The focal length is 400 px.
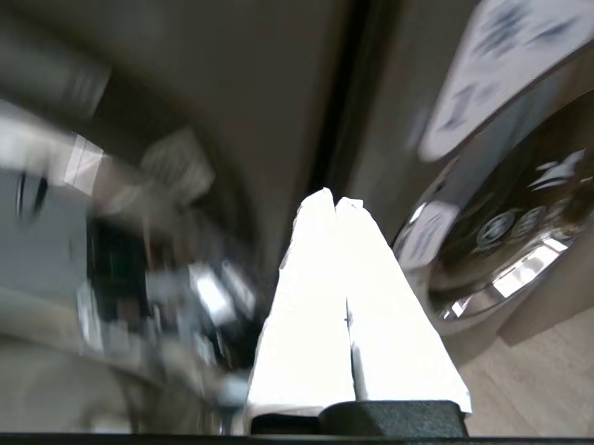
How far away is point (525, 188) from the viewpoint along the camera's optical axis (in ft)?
1.725

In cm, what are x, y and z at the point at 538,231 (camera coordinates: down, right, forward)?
(1.5, 39.4, 65.0)

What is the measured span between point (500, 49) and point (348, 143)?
0.141 metres

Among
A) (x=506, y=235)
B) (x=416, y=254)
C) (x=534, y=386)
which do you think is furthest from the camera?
(x=534, y=386)

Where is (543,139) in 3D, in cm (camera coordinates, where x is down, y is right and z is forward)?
(-9.6, 28.3, 45.8)

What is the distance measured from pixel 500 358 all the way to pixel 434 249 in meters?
0.787

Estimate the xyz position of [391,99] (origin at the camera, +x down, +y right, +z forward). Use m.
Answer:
(-0.100, 0.077, 0.328)

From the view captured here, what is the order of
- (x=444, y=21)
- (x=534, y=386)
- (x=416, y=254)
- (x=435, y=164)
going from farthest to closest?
1. (x=534, y=386)
2. (x=416, y=254)
3. (x=435, y=164)
4. (x=444, y=21)

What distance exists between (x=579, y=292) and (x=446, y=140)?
95.2 cm

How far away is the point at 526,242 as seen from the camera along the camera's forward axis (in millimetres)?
653

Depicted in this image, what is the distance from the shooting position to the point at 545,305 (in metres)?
1.010

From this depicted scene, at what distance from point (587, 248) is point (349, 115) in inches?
32.44

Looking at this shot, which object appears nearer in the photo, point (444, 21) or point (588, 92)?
point (444, 21)

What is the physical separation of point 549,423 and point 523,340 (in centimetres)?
22.4

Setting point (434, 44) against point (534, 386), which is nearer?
point (434, 44)

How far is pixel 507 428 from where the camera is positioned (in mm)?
934

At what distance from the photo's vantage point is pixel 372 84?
323mm

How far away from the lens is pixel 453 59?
1.012 ft

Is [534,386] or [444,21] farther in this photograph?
[534,386]

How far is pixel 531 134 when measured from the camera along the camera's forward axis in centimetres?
43.6

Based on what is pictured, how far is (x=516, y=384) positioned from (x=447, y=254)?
726 millimetres

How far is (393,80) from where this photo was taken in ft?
1.040

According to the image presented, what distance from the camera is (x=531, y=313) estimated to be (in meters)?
1.046
